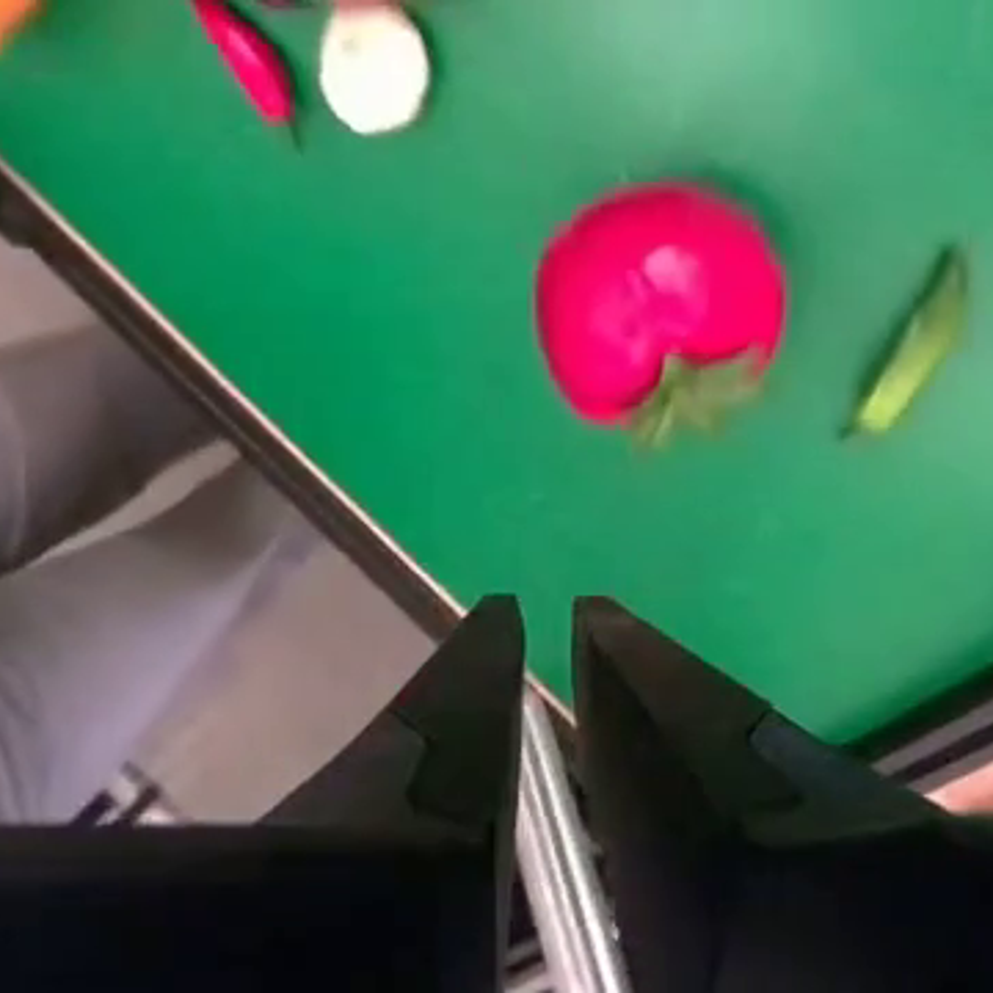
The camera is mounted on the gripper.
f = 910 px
What move in the plane perpendicular to the gripper's axis makes the tool tip face the red fruit at (657, 271) head-on? No need to be exact. Say it as you would aloud.

right: three centimetres, up: three centimetres

Depth to the red fruit at (657, 271), please. No need to be exact. Say it as you would aloud.

twenty-three centimetres

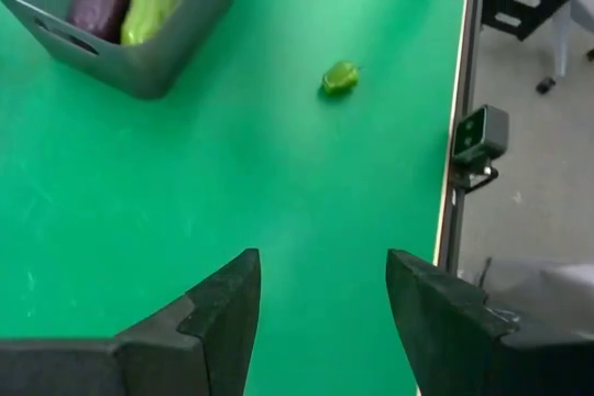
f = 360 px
What move in the plane perpendicular to the gripper's axis makes the tool tip face the eggplant at (97, 15) head-on? No need to be exact. Say it as you would aloud.

left: eighteen centimetres, up: ten centimetres

Depth to the eggplant at (97, 15), please. No need to be exact. Say it as you would aloud.

thirty centimetres

